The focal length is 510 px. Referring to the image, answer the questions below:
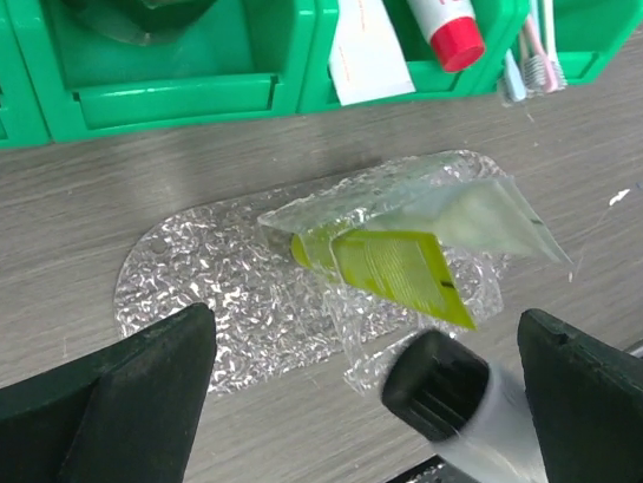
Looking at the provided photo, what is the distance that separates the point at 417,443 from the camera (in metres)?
0.385

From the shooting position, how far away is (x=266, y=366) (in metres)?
0.331

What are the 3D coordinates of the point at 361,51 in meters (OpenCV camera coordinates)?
(0.022, -0.103, 0.277)

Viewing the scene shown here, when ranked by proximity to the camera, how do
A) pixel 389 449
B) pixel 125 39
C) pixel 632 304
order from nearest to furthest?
pixel 125 39 → pixel 389 449 → pixel 632 304

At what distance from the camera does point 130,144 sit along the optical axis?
289mm

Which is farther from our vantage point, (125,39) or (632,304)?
(632,304)

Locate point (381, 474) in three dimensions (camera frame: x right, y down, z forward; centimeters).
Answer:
(4.6, 17.5, 37.5)

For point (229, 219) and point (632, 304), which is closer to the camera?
point (229, 219)

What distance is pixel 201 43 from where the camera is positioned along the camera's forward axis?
11.57 inches

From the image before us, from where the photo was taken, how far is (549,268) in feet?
1.367

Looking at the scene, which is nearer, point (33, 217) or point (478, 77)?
point (33, 217)

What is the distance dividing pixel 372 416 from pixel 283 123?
0.701 ft

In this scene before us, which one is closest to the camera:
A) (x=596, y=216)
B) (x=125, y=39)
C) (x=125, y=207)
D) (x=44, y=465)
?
(x=44, y=465)

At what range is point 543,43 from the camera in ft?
1.086

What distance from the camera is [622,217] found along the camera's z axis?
0.445 m

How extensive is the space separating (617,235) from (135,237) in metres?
0.405

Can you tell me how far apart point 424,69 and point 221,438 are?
25.9 cm

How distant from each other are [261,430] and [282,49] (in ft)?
0.765

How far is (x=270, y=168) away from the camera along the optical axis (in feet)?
1.046

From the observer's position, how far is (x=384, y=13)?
11.10 inches

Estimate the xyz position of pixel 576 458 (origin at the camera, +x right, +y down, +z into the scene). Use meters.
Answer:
(0.054, 0.046, 0.101)

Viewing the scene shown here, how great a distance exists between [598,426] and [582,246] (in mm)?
384
